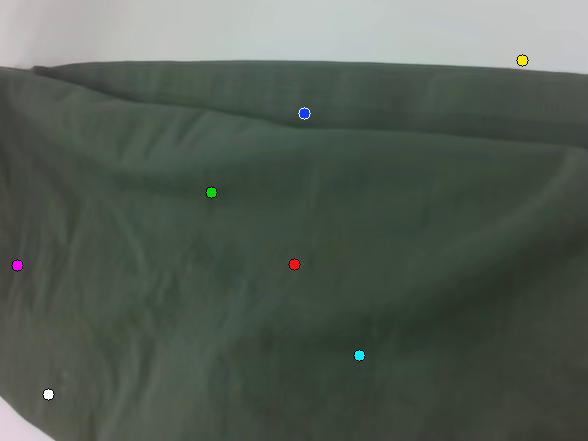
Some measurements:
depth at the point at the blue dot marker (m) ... 0.315
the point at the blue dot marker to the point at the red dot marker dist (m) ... 0.084
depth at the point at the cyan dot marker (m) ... 0.259
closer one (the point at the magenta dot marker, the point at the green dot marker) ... point at the green dot marker
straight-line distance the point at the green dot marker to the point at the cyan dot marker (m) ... 0.132
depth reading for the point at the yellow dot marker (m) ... 0.254
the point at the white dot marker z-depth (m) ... 0.372
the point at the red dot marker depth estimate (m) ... 0.290
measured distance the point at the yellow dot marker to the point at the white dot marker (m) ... 0.331
